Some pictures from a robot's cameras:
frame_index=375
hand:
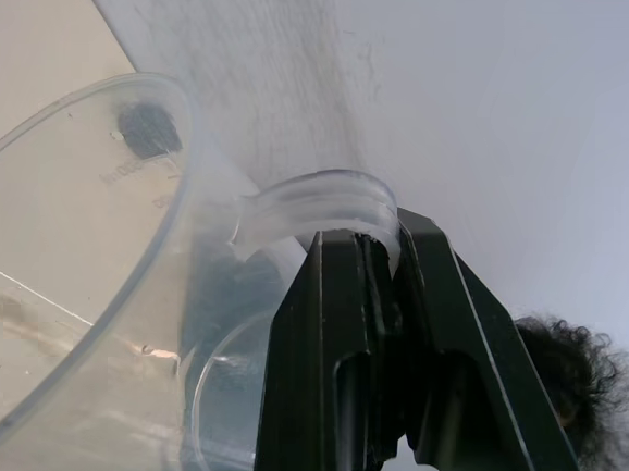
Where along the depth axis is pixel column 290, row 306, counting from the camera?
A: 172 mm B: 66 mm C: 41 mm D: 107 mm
B
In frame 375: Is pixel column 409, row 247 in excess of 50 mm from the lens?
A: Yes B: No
A
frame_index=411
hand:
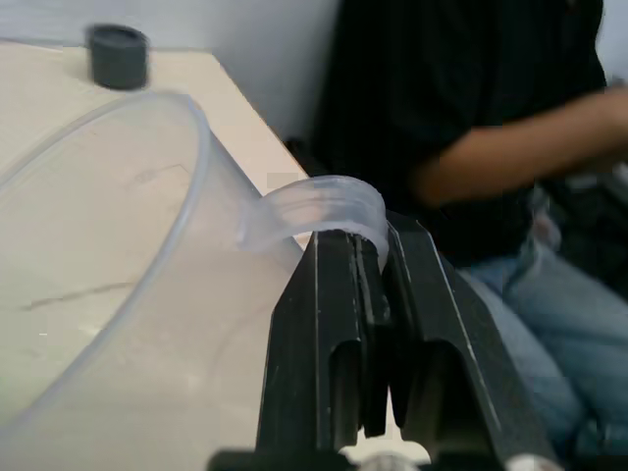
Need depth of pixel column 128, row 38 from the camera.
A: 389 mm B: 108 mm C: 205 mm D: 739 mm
A
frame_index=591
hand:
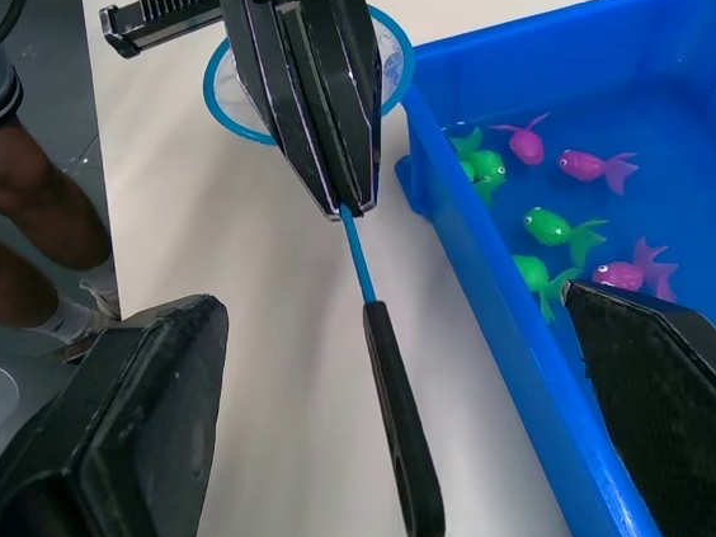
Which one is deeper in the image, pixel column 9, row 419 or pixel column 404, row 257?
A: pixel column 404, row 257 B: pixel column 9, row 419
B
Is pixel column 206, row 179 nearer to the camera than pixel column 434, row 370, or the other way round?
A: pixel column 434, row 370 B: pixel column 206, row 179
A
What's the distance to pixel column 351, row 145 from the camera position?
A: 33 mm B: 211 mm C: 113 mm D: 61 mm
C
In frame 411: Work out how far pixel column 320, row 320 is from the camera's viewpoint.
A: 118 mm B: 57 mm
B
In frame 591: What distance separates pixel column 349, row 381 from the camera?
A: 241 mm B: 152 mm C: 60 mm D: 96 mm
A
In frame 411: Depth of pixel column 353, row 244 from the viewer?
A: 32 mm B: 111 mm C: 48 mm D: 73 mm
D
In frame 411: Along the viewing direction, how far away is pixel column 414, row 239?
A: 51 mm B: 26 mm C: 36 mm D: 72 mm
D
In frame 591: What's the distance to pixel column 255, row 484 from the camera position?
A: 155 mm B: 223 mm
B
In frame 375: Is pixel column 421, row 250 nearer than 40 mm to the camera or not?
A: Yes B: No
B
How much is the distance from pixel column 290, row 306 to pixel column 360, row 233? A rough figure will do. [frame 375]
19 mm.
